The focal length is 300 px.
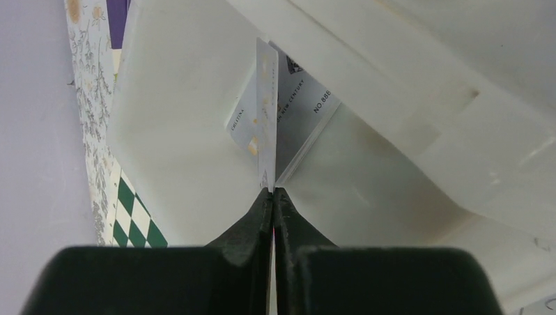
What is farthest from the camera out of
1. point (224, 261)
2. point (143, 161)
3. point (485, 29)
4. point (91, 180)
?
point (91, 180)

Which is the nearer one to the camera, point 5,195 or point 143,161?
point 143,161

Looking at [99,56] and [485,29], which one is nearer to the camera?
[485,29]

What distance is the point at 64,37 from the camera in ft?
1.276

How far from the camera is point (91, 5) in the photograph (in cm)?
32.7

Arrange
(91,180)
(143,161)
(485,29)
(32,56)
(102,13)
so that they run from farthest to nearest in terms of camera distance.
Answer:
1. (91,180)
2. (32,56)
3. (102,13)
4. (143,161)
5. (485,29)

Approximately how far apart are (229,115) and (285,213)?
0.349ft

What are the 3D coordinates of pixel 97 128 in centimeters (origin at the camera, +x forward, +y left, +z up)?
(37.8, 22.8, 3.7)

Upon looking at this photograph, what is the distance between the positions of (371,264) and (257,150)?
152 millimetres

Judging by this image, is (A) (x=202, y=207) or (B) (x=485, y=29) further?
(A) (x=202, y=207)

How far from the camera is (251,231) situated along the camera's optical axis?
9.3cm

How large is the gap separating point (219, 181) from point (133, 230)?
9.91 inches

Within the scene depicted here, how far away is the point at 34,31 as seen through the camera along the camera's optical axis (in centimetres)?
36.4

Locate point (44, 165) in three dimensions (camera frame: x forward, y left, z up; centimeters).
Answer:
(40.2, 31.6, -1.1)

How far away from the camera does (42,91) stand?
1.254ft

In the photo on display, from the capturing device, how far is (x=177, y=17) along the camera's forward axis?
0.443 ft

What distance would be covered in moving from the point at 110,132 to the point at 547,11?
0.194m

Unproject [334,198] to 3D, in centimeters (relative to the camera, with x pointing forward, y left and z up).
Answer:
(16.9, -3.1, -2.3)

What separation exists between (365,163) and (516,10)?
8.3 centimetres

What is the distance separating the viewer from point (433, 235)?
0.138 meters

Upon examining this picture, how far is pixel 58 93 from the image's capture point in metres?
0.397

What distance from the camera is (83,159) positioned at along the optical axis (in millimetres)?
437
